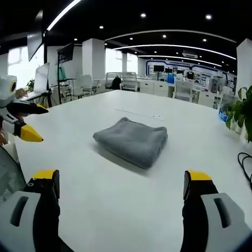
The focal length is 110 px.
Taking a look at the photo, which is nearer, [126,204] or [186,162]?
[126,204]

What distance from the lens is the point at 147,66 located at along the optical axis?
21.626 ft

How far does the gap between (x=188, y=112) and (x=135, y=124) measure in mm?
485

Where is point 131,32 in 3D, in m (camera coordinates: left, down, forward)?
(-0.342, -3.952, 3.470)

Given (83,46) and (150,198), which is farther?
(83,46)

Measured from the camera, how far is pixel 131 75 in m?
3.15

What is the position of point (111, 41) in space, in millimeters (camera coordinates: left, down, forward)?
(673, -4388, 4509)

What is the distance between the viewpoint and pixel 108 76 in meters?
3.55

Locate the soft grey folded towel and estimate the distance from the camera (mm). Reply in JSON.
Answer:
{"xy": [131, 141], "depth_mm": 311}

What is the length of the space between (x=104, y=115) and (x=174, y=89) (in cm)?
280.6

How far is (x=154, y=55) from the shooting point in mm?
6007

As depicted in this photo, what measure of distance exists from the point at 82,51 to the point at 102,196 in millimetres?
5649

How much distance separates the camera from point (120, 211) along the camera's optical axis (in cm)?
16.2

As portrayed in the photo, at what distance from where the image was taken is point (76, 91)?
3.37 metres

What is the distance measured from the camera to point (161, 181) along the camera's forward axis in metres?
0.23

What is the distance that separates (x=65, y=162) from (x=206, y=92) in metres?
2.98

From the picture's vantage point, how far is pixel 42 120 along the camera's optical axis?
0.52 metres

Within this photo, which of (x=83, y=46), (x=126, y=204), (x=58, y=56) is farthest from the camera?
(x=83, y=46)

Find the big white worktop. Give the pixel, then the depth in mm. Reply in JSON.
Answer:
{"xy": [118, 183], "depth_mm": 223}
